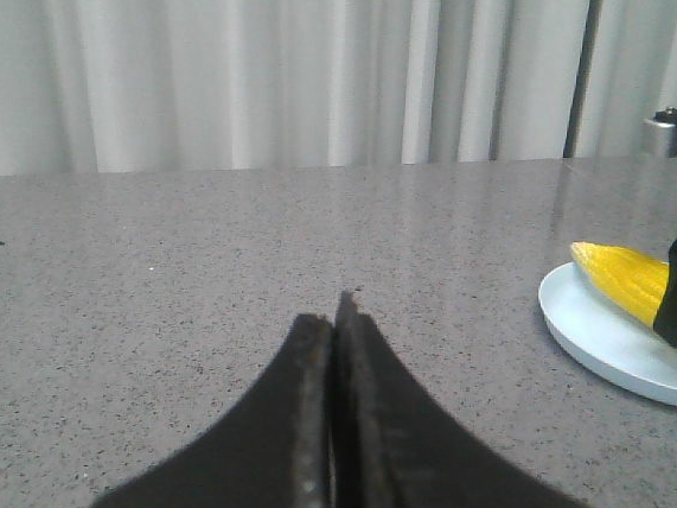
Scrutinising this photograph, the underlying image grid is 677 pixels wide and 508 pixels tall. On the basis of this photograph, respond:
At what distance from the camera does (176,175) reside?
766 millimetres

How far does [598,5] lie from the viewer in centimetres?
77.5

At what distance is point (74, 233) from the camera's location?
1.967ft

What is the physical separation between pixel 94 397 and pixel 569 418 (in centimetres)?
29.8

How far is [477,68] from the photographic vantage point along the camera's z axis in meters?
0.783

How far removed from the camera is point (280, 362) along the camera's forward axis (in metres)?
0.099

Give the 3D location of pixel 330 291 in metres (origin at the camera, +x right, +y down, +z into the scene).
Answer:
(-0.007, 0.032, 0.501)

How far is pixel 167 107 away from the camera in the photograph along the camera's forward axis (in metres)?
0.760

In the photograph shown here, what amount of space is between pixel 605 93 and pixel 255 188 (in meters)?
0.521

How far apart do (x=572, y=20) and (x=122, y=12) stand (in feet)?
1.892

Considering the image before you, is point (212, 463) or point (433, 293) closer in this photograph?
point (212, 463)

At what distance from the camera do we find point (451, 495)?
6.3 centimetres

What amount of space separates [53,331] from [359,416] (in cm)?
41.9

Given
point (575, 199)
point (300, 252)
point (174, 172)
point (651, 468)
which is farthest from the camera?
point (174, 172)

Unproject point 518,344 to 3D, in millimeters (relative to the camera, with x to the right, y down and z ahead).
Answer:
(132, 66, 433)

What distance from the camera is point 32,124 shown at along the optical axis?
0.738 metres

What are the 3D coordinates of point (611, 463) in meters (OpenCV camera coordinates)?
(0.152, 0.117, 0.335)

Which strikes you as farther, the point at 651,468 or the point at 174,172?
the point at 174,172

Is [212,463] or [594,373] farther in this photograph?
[594,373]

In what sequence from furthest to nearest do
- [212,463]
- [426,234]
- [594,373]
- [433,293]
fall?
[426,234] → [433,293] → [594,373] → [212,463]

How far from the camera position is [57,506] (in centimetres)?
30.5

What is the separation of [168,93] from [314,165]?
0.711ft

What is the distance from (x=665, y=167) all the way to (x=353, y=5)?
0.487 m
